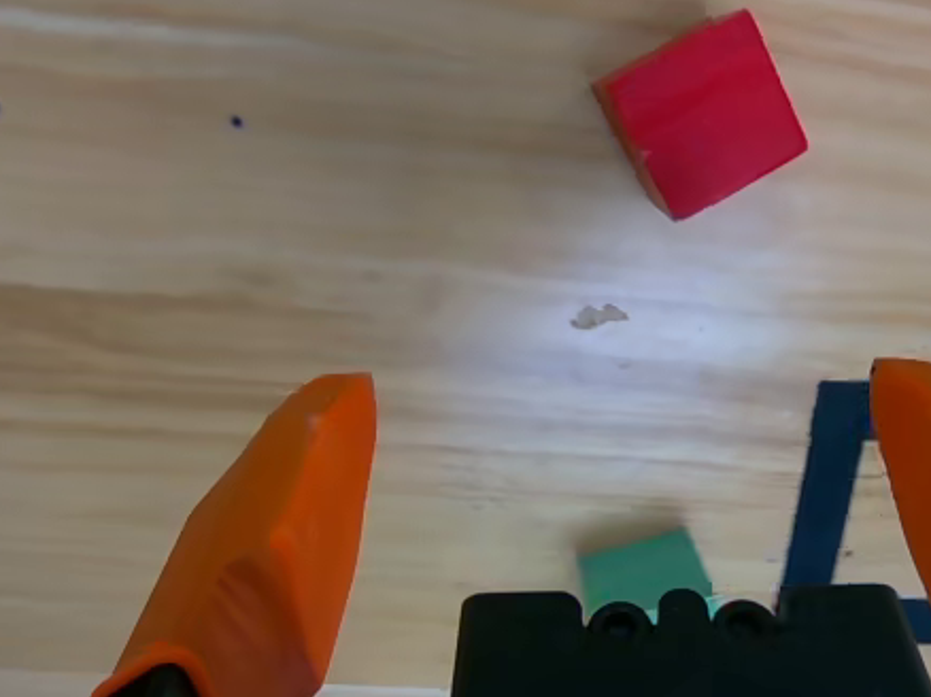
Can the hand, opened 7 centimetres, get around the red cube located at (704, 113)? yes
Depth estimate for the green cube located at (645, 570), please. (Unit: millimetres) 281
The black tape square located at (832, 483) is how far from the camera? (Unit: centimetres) 29.2
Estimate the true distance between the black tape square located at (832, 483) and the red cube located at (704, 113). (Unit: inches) 5.7
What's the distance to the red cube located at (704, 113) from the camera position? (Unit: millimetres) 211
